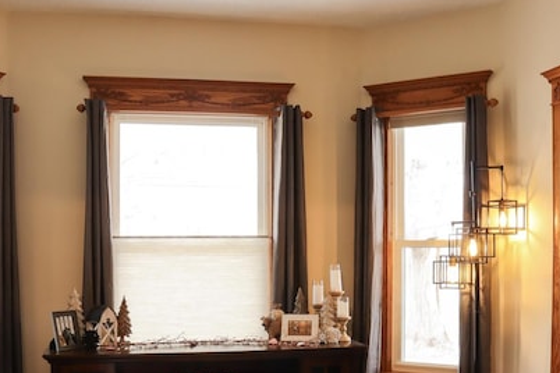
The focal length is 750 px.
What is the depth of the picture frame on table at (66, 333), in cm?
434.4
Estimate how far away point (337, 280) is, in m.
4.58
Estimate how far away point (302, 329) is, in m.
4.61
